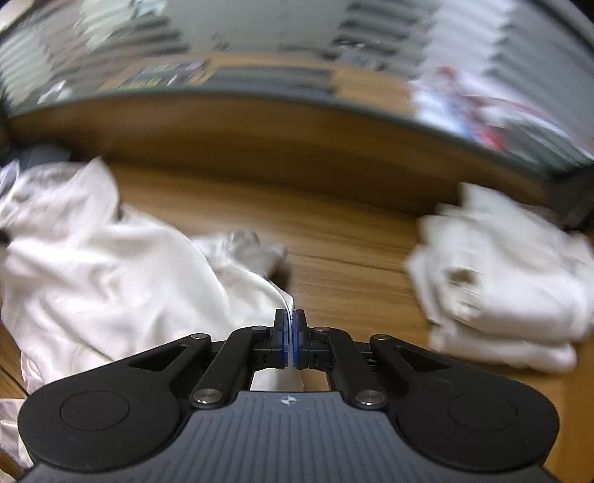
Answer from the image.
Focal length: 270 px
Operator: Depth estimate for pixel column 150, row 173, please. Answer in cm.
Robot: Seen from the camera, pixel column 150, row 173 lies at a depth of 38.8 centimetres.
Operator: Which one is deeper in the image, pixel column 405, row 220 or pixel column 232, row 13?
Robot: Of the two, pixel column 232, row 13 and pixel column 405, row 220, the farther is pixel column 405, row 220.
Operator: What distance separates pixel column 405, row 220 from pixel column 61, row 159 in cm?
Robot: The distance of pixel column 405, row 220 from pixel column 61, row 159 is about 60.2 centimetres.
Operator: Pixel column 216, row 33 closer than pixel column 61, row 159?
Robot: Yes
